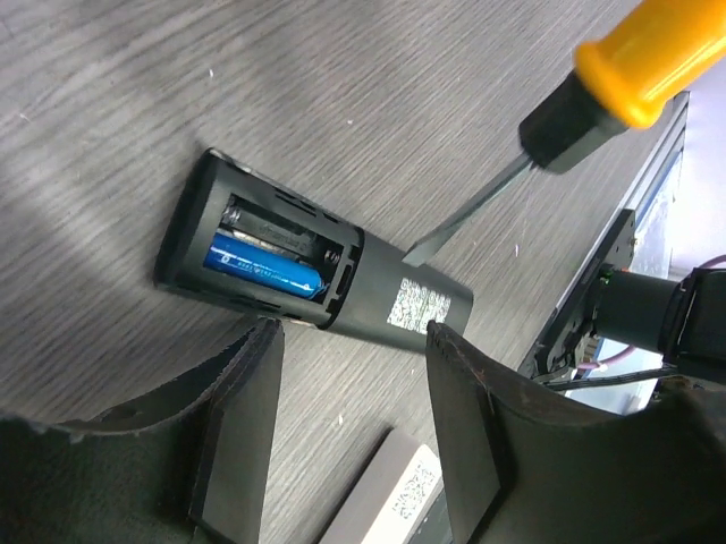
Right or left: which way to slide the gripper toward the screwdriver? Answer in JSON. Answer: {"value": "right"}
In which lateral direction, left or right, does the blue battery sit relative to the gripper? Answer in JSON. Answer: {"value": "left"}
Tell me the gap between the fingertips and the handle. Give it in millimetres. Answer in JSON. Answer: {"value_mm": 110}
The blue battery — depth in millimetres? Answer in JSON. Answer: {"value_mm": 126}
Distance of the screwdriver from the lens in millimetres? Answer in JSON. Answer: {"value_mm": 75}
